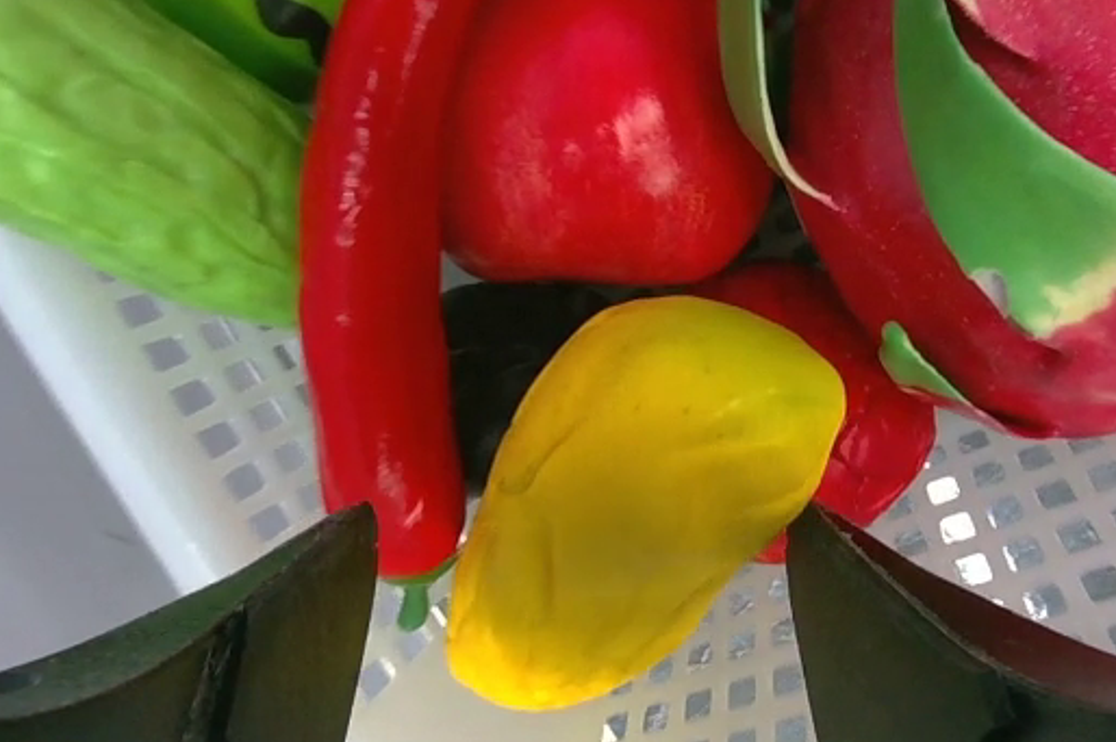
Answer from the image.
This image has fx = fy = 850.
As seen in the photo, which lies farther from the camera: the green gourd seen at column 48, row 105 or the dragon fruit? Answer: the green gourd
check: width of the yellow mango < 27 mm? (Y/N) Answer: N
Estimate the distance from the camera to the red chili seen at column 372, row 241. A rough figure will do. Answer: 147 mm
distance from the yellow mango seen at column 667, row 443 to the green gourd seen at column 48, row 105? A rough figure will do. Answer: 108 mm
The dragon fruit seen at column 1034, row 94 is how far from the red chili seen at column 372, row 241? A rough figure will do. Answer: 102 mm
